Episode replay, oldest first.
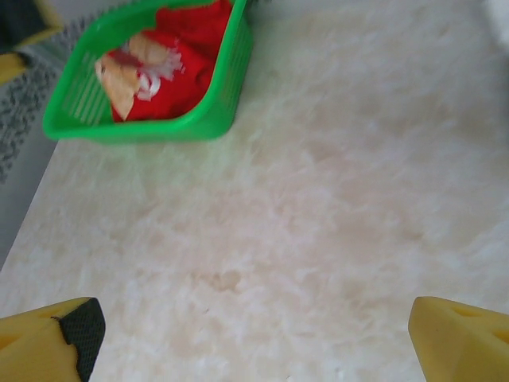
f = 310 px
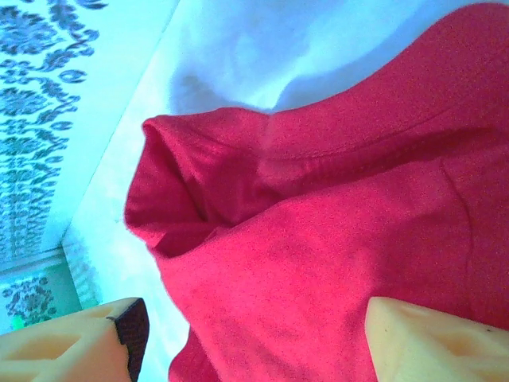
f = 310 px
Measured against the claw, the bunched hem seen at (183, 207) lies left.
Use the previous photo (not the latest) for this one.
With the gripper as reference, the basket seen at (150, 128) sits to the left.
